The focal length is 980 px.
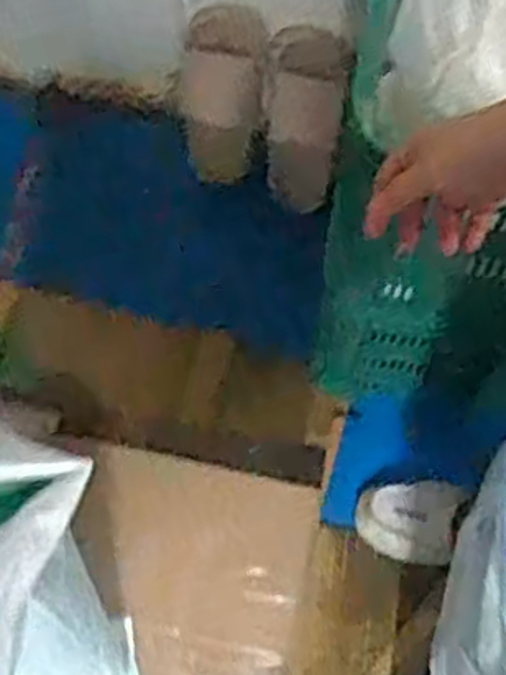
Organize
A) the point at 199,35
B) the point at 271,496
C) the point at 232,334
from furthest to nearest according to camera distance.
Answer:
the point at 232,334 → the point at 199,35 → the point at 271,496

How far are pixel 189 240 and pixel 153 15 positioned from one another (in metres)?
0.314

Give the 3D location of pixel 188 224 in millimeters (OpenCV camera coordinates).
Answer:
(-88, -153, 1341)

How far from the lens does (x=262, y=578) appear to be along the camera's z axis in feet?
2.270

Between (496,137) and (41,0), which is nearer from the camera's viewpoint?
(496,137)

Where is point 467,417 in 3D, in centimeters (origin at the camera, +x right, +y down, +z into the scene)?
(27.1, 10.2, 123.5)

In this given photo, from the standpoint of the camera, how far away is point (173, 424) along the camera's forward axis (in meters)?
1.341

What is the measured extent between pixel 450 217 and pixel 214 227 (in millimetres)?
732

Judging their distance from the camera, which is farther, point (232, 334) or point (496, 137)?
point (232, 334)

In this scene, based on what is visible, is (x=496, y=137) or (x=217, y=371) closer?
(x=496, y=137)

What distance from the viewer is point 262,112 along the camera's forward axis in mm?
1270

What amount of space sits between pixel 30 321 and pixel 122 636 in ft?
2.208

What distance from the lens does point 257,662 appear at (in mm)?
674

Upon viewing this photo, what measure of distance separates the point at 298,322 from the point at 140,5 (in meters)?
0.480

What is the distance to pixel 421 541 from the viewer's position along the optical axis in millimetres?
1197

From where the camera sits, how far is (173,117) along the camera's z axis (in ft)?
4.163

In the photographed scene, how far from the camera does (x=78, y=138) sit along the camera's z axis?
1.292 metres

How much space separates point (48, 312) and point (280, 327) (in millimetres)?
318

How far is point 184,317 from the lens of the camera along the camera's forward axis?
53.39 inches

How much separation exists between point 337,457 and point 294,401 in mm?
160

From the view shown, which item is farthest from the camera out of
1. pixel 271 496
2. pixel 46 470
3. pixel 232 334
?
pixel 232 334

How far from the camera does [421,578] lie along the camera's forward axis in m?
1.194

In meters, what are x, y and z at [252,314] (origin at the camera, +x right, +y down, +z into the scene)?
(-0.001, -0.032, 1.381)
